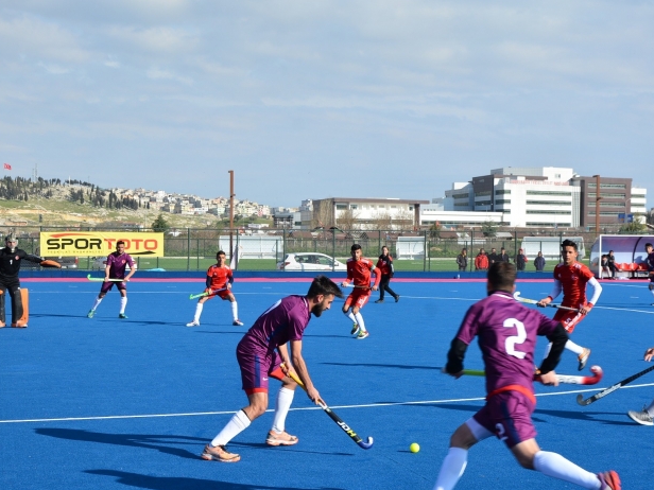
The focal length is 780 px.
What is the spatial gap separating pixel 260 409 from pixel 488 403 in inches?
103

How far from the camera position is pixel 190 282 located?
36944 millimetres

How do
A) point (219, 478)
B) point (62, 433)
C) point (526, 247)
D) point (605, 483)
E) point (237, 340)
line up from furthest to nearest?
point (526, 247)
point (237, 340)
point (62, 433)
point (219, 478)
point (605, 483)

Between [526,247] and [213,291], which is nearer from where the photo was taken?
[213,291]

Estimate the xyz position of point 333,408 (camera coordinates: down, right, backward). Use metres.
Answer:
(2.01, 0.08, -9.60)

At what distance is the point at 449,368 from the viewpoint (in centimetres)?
528

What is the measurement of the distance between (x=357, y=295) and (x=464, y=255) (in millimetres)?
27861

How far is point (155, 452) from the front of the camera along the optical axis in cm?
758

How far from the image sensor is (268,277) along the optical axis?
40154mm

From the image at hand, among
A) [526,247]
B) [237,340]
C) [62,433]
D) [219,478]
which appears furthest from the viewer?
[526,247]

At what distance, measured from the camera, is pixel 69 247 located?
124ft

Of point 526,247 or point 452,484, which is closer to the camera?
point 452,484

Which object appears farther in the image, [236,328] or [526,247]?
[526,247]

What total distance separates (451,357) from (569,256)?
7.38 m

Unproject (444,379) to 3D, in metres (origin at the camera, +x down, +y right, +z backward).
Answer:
(2.02, 1.76, -11.78)

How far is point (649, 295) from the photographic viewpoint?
102ft

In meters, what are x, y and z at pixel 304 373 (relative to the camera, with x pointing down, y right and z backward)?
(1.15, -0.20, -6.96)

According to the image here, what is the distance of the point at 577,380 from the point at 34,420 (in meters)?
5.98

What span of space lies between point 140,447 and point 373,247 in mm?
49204

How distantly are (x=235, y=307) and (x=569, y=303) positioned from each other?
8881 mm

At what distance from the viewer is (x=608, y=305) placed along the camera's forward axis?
84.6ft

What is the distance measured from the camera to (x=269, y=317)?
7254 millimetres

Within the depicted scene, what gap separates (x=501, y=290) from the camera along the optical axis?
5516 millimetres
